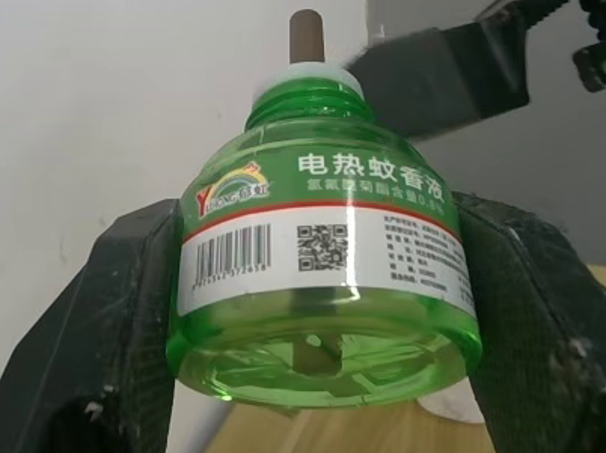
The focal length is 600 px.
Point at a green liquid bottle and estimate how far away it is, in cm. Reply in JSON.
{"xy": [321, 294], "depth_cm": 6.6}
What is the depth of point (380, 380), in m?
0.085
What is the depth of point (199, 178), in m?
0.090
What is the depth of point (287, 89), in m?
0.100
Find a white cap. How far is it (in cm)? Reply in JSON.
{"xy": [296, 71], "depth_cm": 10.4}
